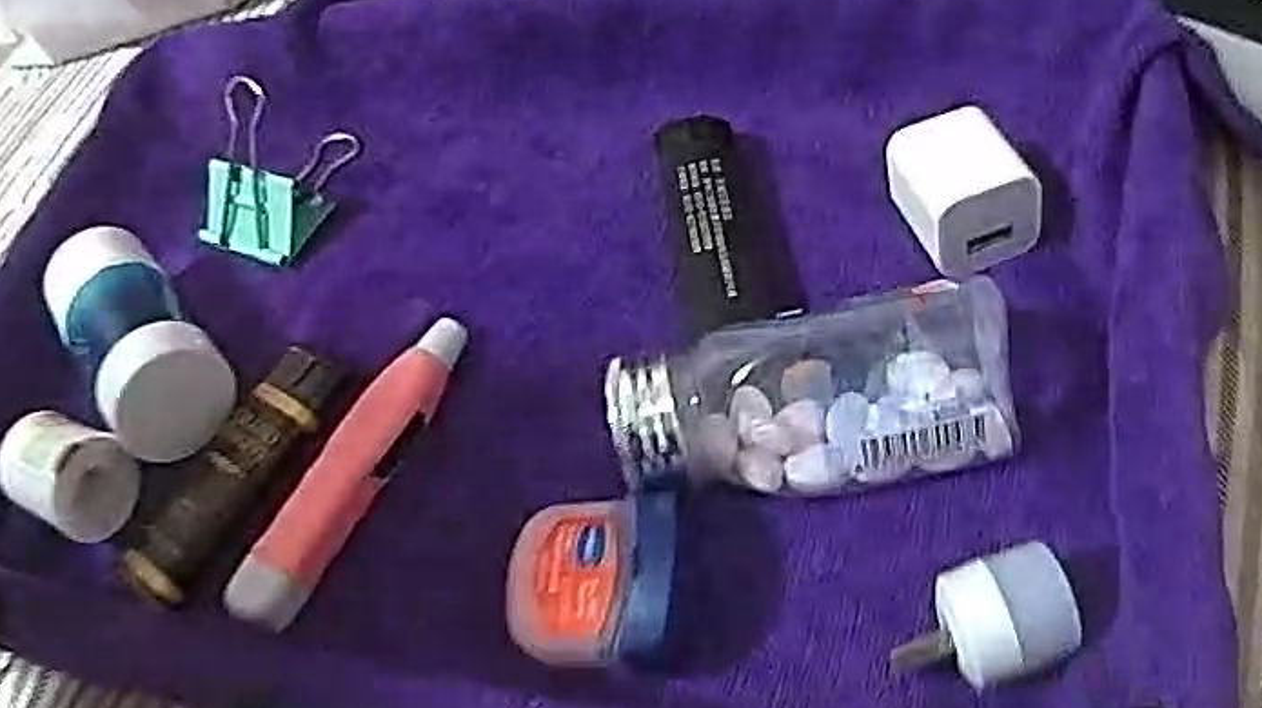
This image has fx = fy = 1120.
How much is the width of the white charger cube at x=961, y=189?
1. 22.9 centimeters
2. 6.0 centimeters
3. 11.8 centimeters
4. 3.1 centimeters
4
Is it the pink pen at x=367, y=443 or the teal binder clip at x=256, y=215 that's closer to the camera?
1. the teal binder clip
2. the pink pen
2
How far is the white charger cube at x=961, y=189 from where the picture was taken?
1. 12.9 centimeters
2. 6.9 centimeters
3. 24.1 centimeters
3
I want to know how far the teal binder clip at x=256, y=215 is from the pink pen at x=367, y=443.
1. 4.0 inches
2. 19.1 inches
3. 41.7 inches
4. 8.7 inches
1
